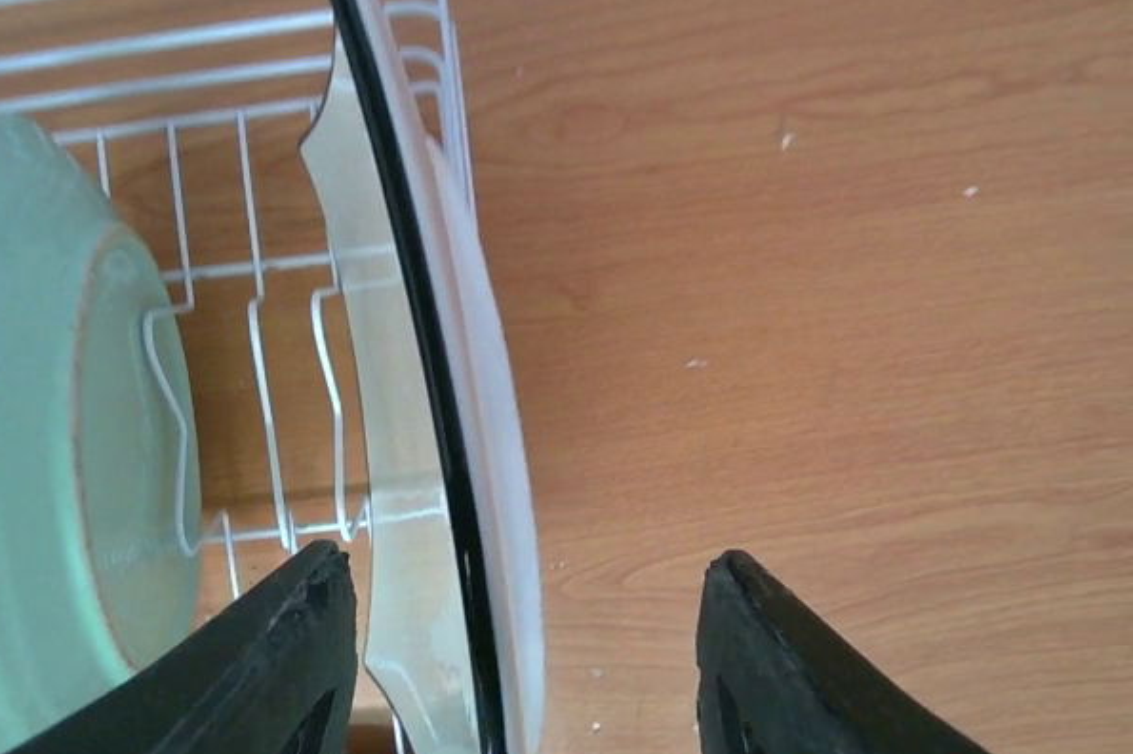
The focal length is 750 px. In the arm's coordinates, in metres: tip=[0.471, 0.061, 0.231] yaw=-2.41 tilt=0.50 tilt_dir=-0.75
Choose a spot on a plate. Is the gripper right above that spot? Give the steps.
Plate: at (56, 473)
Going straight down, the gripper lands at: (564, 410)
Gap right in the image ≈ -0.107 m
Gap up in the image ≈ 0.002 m
Image right, in the arm's axes = (cos(yaw), sin(yaw)) = (cos(-2.41), sin(-2.41)) = (-0.744, -0.668)
Image up, in the arm's axes = (-sin(yaw), cos(yaw)) = (0.668, -0.744)
Move = gap right × image right + gap up × image up = -0.107 × (-0.744, -0.668) + 0.002 × (0.668, -0.744) = (0.081, 0.070) m
Goal = tip + move = (0.471, 0.061) + (0.081, 0.070) = (0.552, 0.131) m
Length of the move = √(0.081² + 0.070²) = 0.107 m
Lined up (within 0.02 m)? 0.107 ≥ 0.02, so no
